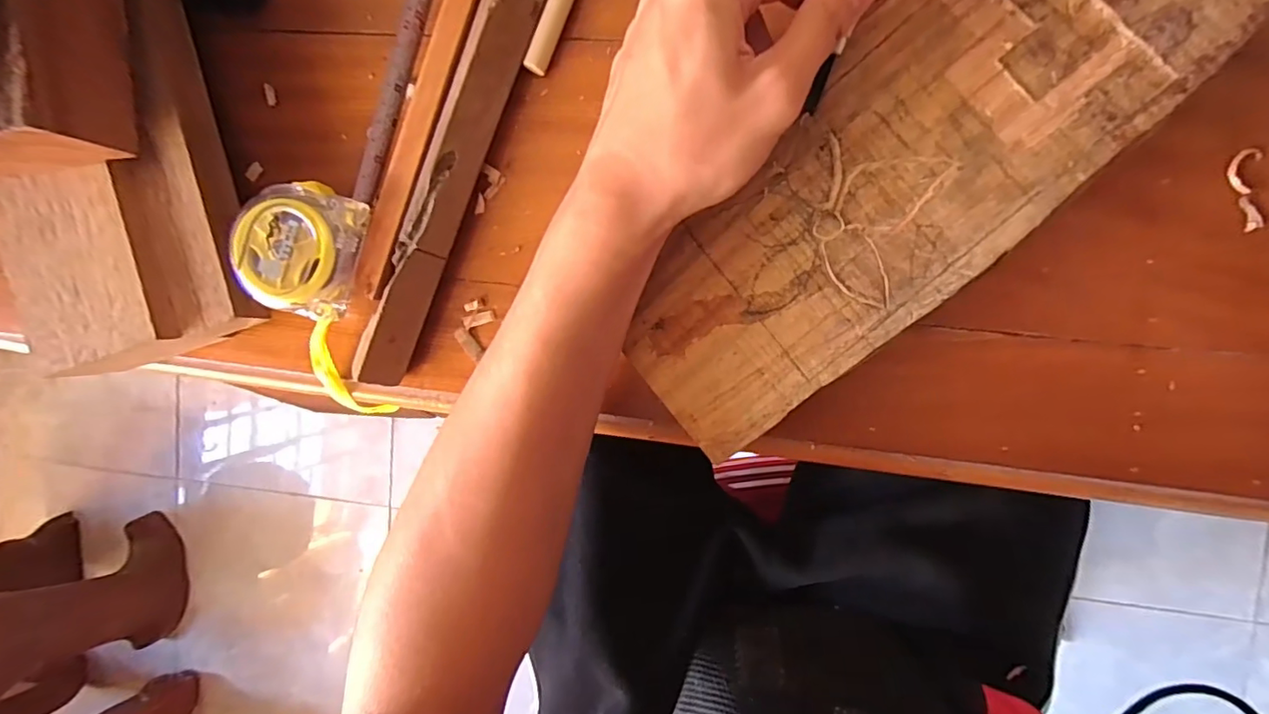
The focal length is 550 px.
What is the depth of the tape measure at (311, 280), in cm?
32.0
